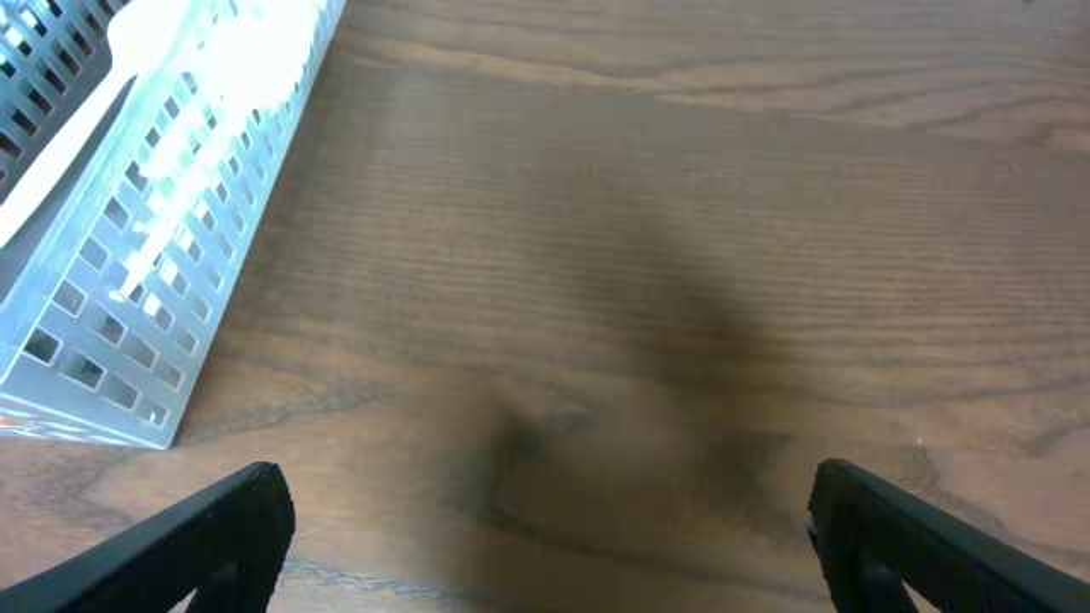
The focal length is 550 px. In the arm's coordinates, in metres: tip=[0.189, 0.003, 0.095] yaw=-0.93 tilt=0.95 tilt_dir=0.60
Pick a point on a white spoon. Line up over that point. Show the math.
White spoon: pixel (130, 41)
Going straight down, the gripper lands at: (519, 562)
Offset right in the image ~ -0.199 m
Offset up in the image ~ 0.225 m
Image right, in the arm's axes = (cos(yaw), sin(yaw)) = (cos(-0.93), sin(-0.93)) = (0.598, -0.802)
Image up, in the arm's axes = (-sin(yaw), cos(yaw)) = (0.802, 0.598)
Move = offset right * image right + offset up * image up = -0.199 * (0.598, -0.802) + 0.225 * (0.802, 0.598) = (0.061, 0.294) m
Target = tip + move = (0.189, 0.003) + (0.061, 0.294) = (0.250, 0.297) m
Distance to move = sqrt(0.061**2 + 0.294**2) = 0.300 m
Already lined up (within 0.02 m)? 0.300 >= 0.02, so no
